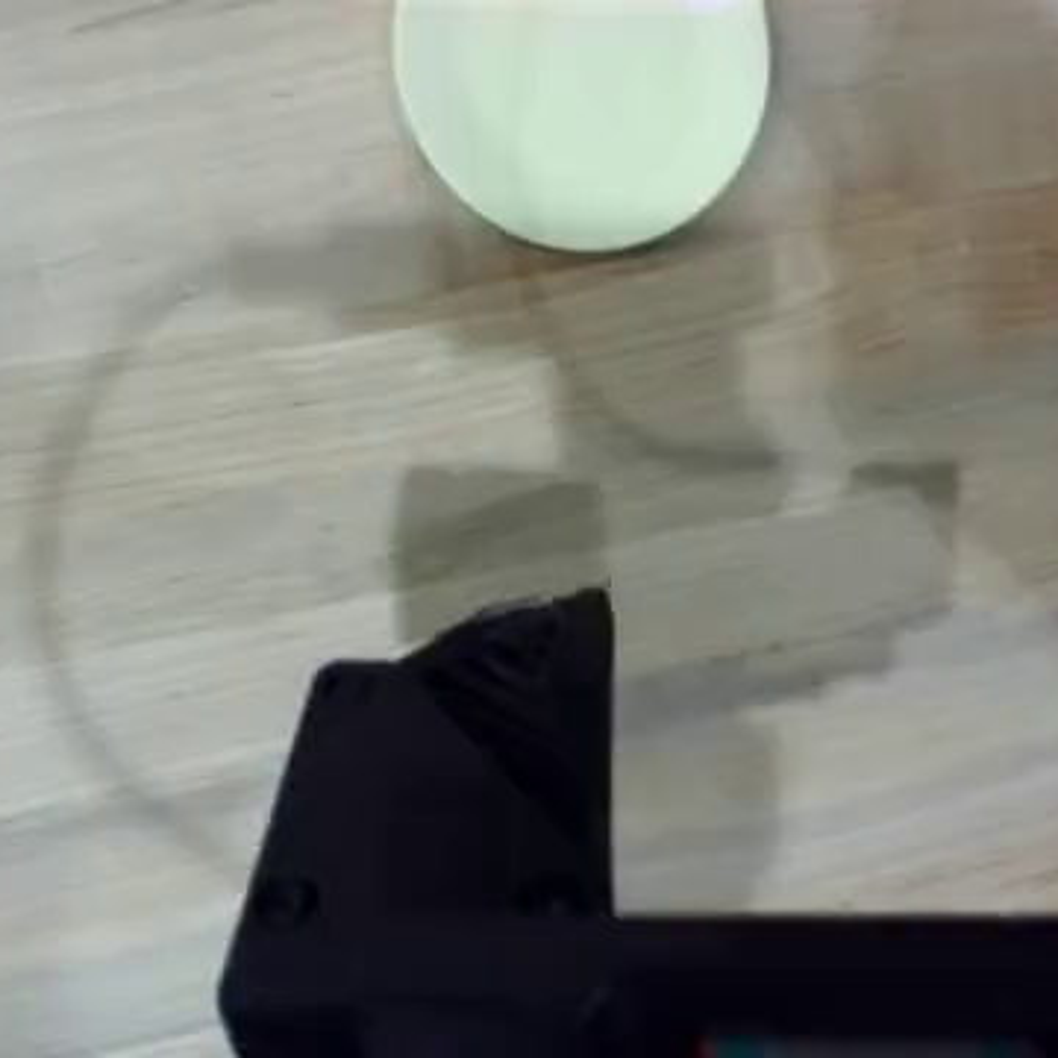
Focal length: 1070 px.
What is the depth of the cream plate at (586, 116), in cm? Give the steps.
Physical size: about 11.1 cm
Opposite edges: (404, 126), (762, 126)
Size in pixels = 762 - 404 = 358 px
Distance = focal length * physical size / size in pixels = 1070 * 11.1 / 358 = 33.2 cm
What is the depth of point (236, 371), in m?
0.336
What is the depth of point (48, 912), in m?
0.357
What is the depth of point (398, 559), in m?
0.352
